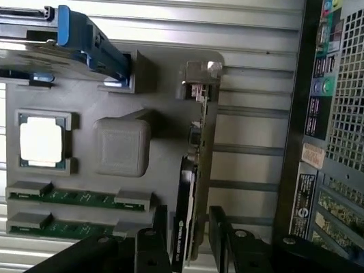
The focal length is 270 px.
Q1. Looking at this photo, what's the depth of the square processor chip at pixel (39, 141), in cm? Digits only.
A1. 25.5

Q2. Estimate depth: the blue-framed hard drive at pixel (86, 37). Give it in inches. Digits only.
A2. 4.6

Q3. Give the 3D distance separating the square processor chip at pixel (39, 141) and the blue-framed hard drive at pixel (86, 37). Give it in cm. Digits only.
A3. 17.5

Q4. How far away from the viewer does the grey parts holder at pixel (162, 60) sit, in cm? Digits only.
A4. 26.3

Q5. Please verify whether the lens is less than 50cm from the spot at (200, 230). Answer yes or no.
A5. Yes

